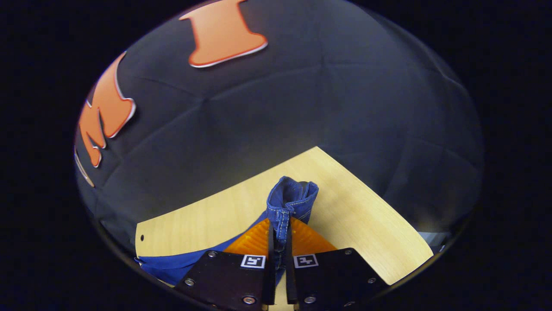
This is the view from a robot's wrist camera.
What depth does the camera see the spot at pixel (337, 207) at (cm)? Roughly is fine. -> about 26 cm
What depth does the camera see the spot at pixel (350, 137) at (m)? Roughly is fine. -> about 0.49 m
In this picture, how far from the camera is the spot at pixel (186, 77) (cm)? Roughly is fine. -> about 22 cm
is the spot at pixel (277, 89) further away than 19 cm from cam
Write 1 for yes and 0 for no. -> 1
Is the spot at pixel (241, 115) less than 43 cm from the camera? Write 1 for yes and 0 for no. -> 1
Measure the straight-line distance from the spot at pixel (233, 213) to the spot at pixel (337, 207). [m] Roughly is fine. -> about 0.25 m
